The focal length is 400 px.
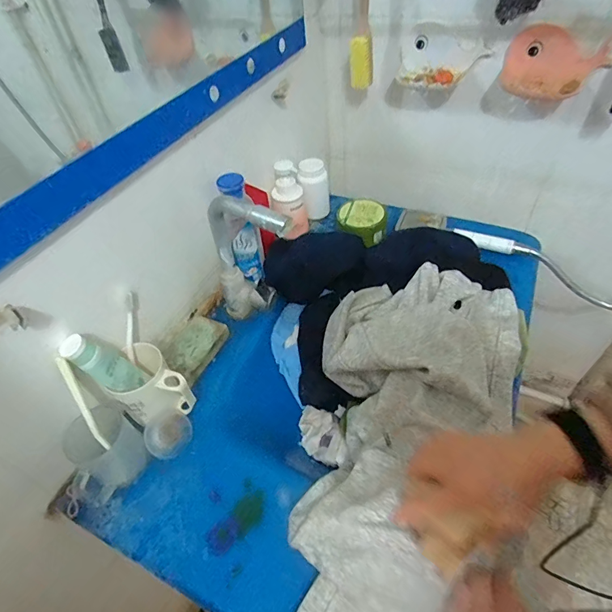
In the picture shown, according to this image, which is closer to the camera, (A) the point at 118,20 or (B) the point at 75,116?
(A) the point at 118,20

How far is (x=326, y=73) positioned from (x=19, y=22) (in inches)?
34.53

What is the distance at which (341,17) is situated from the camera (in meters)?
0.752

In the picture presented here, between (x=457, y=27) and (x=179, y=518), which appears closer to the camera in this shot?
(x=179, y=518)

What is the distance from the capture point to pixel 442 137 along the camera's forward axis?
85.0cm

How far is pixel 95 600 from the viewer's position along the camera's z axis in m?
0.977

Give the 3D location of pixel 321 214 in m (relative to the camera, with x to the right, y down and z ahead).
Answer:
(0.033, -0.195, 0.853)

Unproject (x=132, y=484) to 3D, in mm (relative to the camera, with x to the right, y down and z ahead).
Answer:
(-228, 234, 527)

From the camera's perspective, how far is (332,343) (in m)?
0.642

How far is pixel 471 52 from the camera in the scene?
2.284 feet

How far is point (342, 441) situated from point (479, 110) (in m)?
0.656

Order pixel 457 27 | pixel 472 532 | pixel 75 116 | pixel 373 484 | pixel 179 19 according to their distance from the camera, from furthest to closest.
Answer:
pixel 75 116 > pixel 179 19 > pixel 457 27 > pixel 373 484 > pixel 472 532

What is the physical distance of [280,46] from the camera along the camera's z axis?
667 millimetres

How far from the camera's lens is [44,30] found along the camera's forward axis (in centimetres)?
105.7

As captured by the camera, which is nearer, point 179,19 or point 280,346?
point 280,346

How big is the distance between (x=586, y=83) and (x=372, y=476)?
69.0 centimetres

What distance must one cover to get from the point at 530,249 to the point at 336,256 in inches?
13.86

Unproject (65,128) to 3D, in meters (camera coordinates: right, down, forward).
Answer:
(-0.760, -0.559, 1.267)

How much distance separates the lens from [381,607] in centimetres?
39.7

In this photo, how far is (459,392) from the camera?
1.698ft

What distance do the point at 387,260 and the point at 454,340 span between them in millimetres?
229

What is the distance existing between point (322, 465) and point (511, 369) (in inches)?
12.00

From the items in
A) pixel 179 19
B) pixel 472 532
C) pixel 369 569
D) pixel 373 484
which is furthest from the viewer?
pixel 179 19
